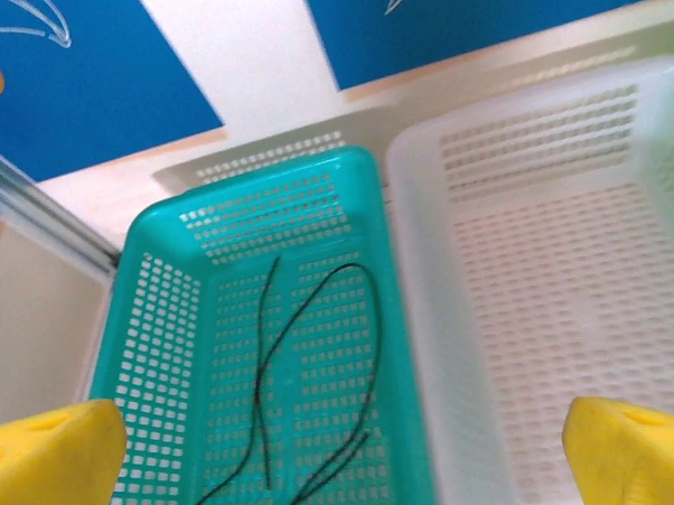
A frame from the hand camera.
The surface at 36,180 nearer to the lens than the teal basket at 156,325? no
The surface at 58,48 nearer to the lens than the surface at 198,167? yes
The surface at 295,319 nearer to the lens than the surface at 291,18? no
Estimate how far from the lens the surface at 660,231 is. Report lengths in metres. 0.38 m
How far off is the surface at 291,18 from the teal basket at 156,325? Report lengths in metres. 0.30 m
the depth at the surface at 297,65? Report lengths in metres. 0.40 m
